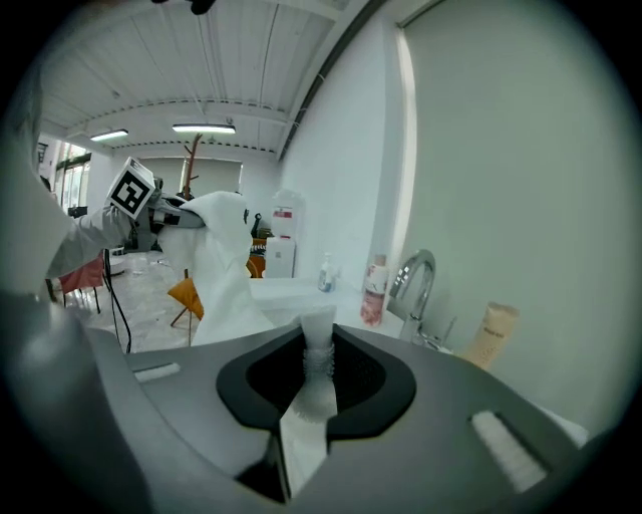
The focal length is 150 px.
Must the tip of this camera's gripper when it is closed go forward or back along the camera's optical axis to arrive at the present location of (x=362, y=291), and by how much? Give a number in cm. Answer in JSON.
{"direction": "forward", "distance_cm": 44.3}

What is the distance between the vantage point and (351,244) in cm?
63.0

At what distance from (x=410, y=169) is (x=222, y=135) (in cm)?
399.8

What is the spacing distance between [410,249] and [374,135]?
1.570 ft

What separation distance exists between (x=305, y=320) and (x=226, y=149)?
15.550 feet

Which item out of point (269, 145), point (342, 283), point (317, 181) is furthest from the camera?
point (269, 145)

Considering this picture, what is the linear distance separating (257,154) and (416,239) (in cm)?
437.8

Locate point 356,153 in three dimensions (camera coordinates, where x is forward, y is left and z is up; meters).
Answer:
(0.618, -0.153, 0.441)

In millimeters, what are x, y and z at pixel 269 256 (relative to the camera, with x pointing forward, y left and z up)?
(1387, 513, -73)

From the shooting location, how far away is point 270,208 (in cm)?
383.2

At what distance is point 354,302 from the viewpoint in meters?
0.533

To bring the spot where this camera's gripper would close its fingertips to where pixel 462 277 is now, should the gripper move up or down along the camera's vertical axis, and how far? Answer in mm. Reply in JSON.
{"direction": "down", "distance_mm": 34}

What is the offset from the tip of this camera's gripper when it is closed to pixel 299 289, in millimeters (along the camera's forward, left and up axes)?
(513, 94, -119)

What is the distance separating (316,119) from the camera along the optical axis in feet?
4.075

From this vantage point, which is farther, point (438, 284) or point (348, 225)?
point (348, 225)

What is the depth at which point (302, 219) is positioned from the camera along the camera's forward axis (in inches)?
52.37

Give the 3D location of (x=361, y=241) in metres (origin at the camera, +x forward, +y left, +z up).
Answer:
(0.567, -0.147, 0.029)

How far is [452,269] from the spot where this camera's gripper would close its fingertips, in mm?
499

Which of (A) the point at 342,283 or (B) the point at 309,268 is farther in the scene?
(B) the point at 309,268

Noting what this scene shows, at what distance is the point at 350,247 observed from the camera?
63.2 centimetres

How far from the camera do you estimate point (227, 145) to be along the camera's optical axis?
120.98 inches

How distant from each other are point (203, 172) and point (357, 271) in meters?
4.646

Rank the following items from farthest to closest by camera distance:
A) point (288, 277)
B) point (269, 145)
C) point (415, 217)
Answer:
point (269, 145) > point (288, 277) > point (415, 217)

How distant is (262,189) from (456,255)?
4.200m

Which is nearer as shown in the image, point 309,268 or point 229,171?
point 309,268

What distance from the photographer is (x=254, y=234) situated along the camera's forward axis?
360.4cm

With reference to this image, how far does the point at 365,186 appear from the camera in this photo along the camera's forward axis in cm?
55.7
